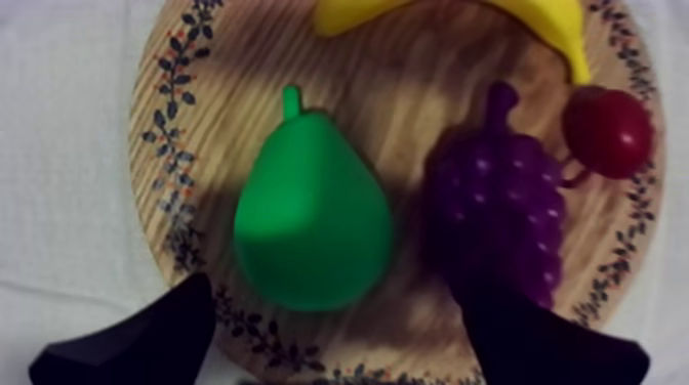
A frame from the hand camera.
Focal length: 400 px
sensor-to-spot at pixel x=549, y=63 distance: 0.188 metres
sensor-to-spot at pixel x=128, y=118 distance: 0.161 metres
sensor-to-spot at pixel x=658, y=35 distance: 0.193 metres
